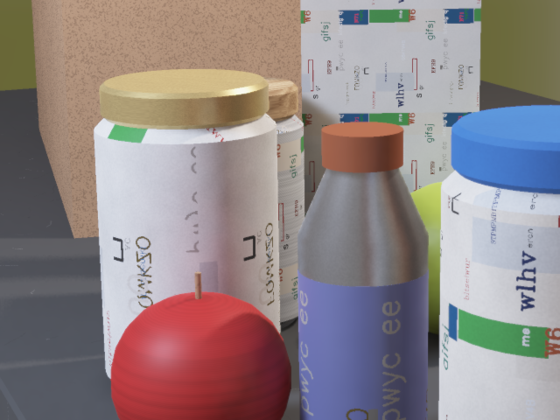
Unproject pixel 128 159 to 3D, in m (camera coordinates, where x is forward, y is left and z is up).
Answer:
(0.585, 0.062, 0.021)

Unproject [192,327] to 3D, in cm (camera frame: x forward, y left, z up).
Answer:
(52.4, 3.2, -4.3)

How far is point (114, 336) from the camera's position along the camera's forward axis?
0.614m

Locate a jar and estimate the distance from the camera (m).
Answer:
[185, 192], 0.581 m

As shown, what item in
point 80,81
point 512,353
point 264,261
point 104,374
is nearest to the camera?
point 512,353

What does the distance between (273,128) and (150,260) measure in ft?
0.253

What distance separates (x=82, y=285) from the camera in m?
0.784

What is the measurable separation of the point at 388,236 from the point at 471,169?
0.303 feet

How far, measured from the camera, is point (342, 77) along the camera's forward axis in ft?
2.350

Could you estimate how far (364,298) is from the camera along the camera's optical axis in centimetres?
51.0

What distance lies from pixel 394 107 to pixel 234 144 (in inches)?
6.19

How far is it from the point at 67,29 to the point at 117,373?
1.204 feet

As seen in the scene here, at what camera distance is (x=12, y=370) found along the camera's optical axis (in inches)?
25.78

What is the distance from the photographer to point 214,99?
0.579 m

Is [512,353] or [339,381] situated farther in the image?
[339,381]

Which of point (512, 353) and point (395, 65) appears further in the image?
point (395, 65)

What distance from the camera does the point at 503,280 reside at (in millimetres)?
414

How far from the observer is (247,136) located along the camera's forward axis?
1.929 feet
